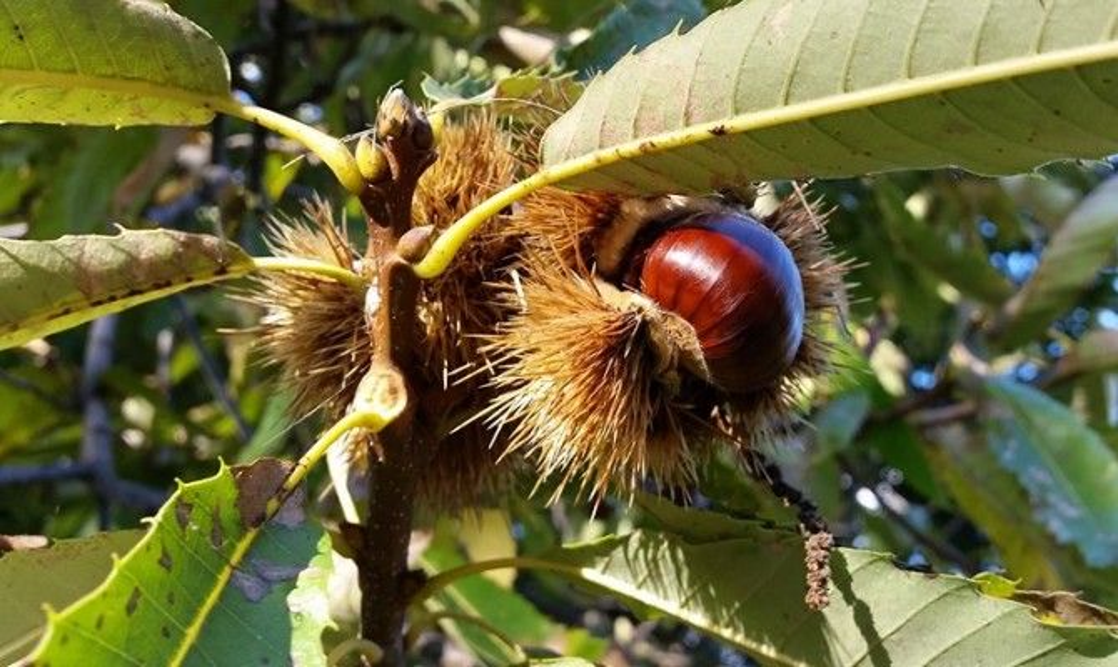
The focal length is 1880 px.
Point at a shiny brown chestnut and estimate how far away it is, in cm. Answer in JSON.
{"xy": [730, 295], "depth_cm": 26.5}
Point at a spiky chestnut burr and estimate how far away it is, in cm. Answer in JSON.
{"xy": [444, 314], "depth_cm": 28.7}
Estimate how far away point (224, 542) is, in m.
0.256
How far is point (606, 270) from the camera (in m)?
0.286
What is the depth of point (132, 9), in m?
0.269
